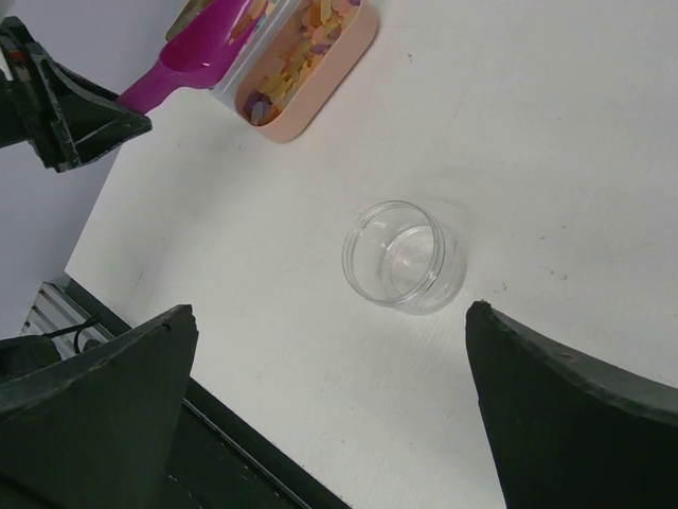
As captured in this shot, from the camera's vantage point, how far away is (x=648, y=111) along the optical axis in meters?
0.33

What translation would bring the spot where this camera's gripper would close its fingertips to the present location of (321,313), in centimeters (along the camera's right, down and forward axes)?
(-1.3, 3.9, 28.7)

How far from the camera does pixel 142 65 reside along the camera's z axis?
778mm

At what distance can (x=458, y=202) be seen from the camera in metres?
0.39

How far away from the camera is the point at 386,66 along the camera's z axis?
483mm

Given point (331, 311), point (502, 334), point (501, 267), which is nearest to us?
point (502, 334)

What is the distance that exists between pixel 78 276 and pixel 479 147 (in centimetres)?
62.7

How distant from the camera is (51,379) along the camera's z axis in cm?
8.3

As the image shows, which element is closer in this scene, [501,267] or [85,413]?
[85,413]

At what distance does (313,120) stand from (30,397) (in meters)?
0.48

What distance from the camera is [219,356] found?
1.611 ft

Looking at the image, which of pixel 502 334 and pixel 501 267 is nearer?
pixel 502 334

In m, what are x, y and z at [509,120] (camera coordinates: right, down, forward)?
(0.145, -0.115, 0.389)

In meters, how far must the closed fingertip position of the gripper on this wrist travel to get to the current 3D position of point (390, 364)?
0.25

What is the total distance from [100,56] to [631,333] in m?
0.81

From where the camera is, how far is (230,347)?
0.49 m

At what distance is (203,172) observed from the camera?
603 mm

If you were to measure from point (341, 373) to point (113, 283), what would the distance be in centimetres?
41.0

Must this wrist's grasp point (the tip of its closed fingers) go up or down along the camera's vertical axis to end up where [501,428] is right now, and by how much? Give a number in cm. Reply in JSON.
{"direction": "down", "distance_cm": 2.7}

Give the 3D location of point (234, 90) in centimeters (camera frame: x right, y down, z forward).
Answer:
(-12.8, -19.8, 54.2)

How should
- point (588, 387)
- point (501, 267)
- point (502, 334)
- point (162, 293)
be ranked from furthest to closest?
point (162, 293), point (501, 267), point (502, 334), point (588, 387)

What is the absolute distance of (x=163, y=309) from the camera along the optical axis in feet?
1.86

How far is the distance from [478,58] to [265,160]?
260 mm

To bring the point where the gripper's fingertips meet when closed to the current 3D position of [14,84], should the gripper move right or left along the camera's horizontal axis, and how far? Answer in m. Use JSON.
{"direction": "left", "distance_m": 0.227}

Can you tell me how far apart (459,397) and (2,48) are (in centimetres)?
41.1

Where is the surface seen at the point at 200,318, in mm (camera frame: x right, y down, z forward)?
(-164, 74, 525)

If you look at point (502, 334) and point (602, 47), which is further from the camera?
point (602, 47)
